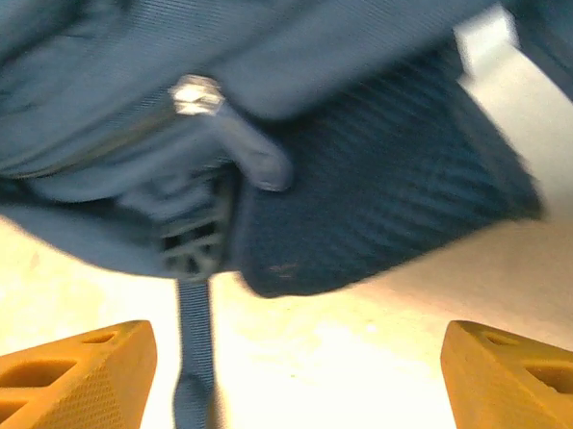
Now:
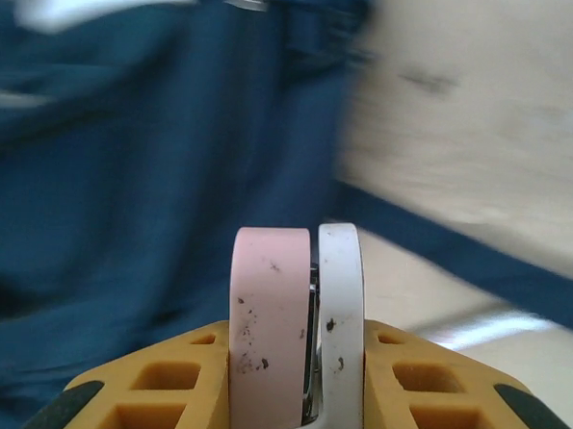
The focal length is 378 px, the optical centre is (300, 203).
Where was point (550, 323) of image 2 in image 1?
out of view
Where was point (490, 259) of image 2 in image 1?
out of view
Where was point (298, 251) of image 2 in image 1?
moved
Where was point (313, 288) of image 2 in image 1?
moved
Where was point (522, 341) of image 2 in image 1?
out of view
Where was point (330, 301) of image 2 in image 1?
moved
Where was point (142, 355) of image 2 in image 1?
on the gripper
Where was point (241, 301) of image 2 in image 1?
moved
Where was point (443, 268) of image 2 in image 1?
out of view
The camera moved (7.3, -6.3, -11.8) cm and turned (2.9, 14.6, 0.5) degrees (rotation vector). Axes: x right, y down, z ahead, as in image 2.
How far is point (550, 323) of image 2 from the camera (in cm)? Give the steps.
In image 1: out of view, so can't triangulate
Depth ≈ 18.6 cm
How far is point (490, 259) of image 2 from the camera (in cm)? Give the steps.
In image 1: out of view, so can't triangulate
Depth ≈ 20.0 cm
